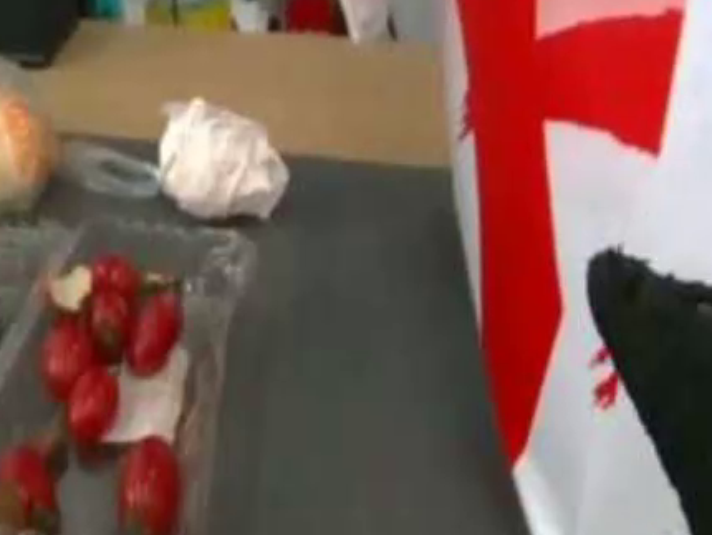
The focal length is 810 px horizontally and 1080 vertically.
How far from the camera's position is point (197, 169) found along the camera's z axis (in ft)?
1.653

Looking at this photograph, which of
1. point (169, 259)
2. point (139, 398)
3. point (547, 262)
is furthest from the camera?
point (169, 259)

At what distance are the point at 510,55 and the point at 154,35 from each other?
1.828ft

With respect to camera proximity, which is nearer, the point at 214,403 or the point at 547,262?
the point at 547,262

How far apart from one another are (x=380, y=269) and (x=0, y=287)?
0.225 metres

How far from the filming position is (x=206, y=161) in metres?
0.505

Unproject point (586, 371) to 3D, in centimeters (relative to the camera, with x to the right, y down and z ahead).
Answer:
(7.5, 2.6, 29.4)

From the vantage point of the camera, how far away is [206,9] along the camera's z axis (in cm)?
110.8

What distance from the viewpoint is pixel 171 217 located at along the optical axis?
0.524 m

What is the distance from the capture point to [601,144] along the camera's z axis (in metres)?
0.278

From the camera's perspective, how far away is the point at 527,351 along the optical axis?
321mm

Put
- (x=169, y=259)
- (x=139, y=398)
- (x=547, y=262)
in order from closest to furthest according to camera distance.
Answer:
(x=547, y=262), (x=139, y=398), (x=169, y=259)

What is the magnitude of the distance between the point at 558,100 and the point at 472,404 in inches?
6.23

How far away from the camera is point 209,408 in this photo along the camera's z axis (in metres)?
0.383

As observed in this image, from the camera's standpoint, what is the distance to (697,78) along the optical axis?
26.0 centimetres

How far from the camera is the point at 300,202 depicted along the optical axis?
554mm

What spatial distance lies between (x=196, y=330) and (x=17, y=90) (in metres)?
0.205

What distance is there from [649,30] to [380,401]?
196mm

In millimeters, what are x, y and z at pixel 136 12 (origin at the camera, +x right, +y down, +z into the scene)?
(-359, -315, 1277)

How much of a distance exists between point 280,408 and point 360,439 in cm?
4.1

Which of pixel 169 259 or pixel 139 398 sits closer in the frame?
pixel 139 398

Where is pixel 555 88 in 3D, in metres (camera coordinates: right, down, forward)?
(0.064, -0.045, 0.288)

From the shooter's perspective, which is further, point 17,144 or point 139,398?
point 17,144
